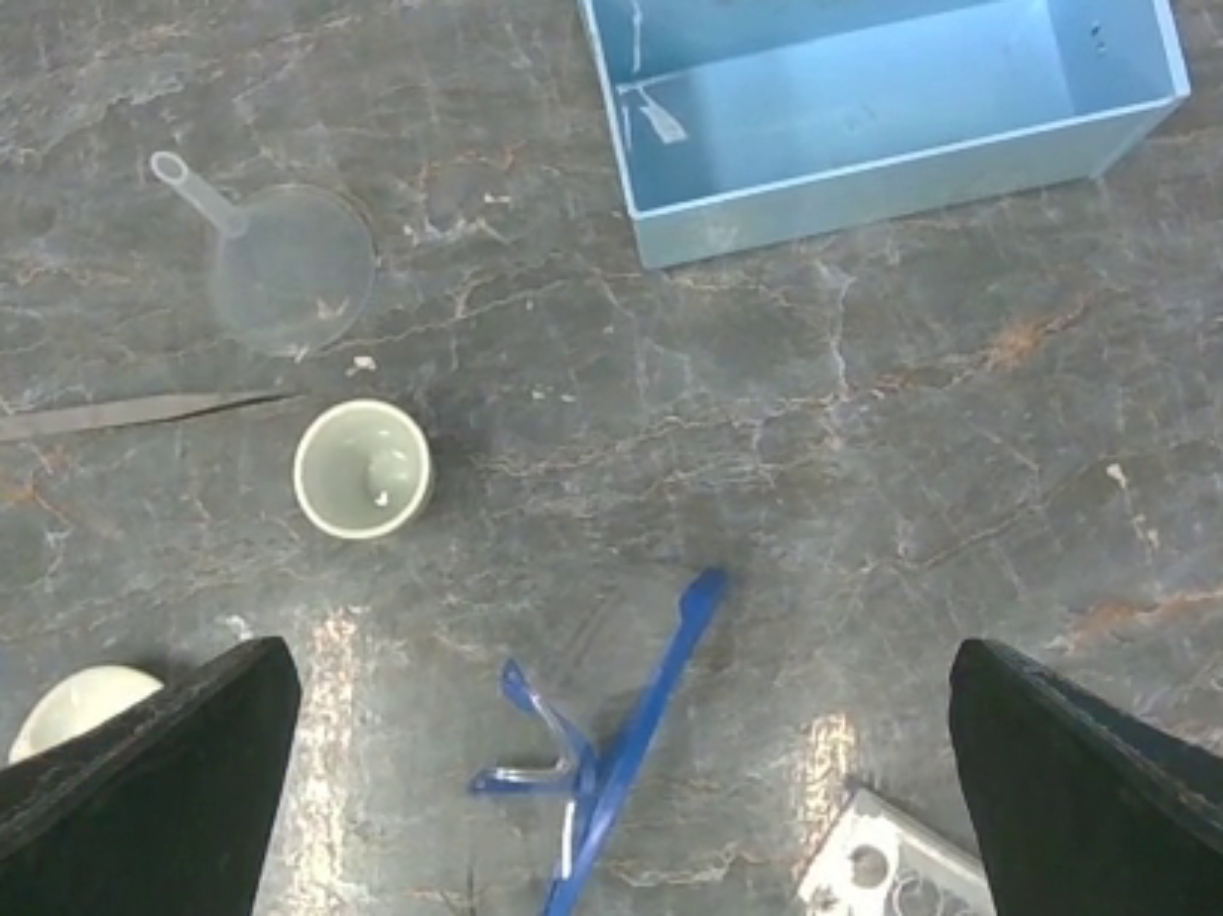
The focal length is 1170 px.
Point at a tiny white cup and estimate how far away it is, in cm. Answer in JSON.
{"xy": [364, 468], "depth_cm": 39.9}
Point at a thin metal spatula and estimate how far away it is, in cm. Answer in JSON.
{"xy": [153, 408], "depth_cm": 42.2}
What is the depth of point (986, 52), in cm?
41.4
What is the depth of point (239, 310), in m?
0.426
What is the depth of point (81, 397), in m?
0.426
